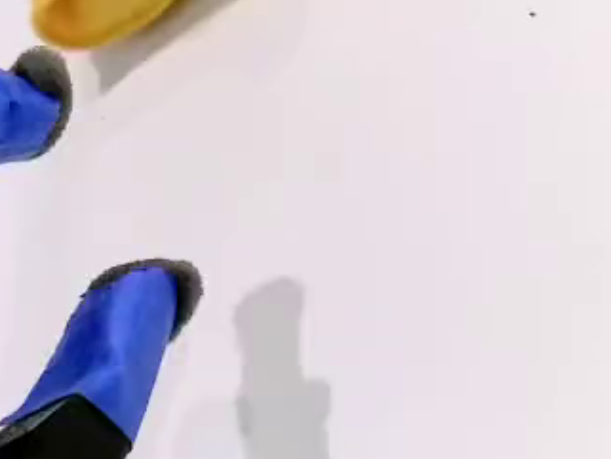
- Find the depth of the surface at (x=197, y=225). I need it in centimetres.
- Close to 20.4 centimetres.
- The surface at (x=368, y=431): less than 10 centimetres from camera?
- No
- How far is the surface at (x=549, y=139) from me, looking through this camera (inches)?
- Roughly 5.9 inches from the viewpoint.
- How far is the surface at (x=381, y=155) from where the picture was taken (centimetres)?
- Its depth is about 17.2 centimetres.
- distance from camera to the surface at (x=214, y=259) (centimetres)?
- It's about 19.7 centimetres away.
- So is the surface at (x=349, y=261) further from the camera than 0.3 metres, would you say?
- No
